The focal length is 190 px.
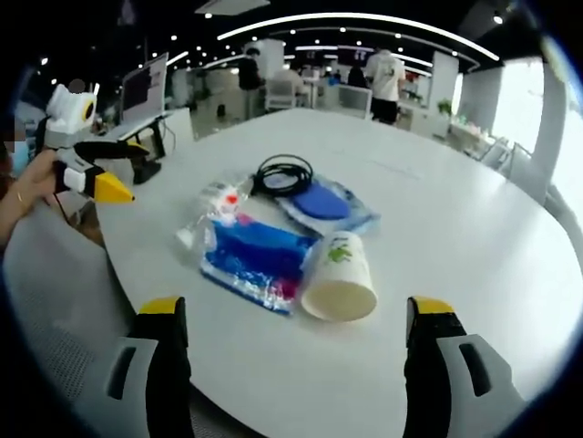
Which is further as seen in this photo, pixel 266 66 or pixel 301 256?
pixel 266 66

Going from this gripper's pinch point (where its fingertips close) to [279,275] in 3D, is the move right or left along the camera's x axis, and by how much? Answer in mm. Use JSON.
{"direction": "left", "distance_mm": 30}

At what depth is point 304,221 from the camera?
0.905ft

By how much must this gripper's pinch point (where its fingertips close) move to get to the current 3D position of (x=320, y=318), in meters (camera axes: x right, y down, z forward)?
(0.015, 0.053, 0.053)

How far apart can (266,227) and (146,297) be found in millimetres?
197

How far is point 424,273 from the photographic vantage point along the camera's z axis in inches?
8.52

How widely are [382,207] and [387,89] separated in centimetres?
250.8

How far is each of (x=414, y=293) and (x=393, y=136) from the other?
2.439ft

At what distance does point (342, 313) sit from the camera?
0.166 m

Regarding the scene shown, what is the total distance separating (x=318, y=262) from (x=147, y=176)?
50.1cm

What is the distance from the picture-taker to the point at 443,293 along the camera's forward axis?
0.617ft

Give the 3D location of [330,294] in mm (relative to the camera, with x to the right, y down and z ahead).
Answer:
(30, 68, 154)

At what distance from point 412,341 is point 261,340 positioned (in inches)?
5.74

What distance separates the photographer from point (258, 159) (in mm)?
471

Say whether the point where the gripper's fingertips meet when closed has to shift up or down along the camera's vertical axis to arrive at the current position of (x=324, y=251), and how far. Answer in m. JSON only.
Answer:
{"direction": "up", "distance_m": 0.020}

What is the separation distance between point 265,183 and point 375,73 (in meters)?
2.603

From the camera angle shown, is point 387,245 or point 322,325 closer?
point 322,325

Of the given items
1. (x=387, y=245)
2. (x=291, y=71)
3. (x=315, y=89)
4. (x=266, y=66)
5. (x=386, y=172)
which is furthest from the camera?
(x=315, y=89)

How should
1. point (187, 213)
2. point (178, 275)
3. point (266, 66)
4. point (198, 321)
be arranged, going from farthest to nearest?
point (266, 66)
point (187, 213)
point (178, 275)
point (198, 321)

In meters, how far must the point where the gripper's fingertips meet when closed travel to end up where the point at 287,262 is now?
0.077

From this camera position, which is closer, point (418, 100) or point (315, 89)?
point (315, 89)

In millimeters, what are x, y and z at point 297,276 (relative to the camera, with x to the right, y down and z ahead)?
(2, 67, 205)

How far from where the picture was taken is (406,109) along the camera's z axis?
7.647 ft

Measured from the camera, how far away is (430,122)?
2.172m

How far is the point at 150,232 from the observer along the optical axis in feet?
0.874

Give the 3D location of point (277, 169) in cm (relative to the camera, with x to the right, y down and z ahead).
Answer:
(-3.7, -9.4, 38.4)

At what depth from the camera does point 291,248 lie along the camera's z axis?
19.7 cm
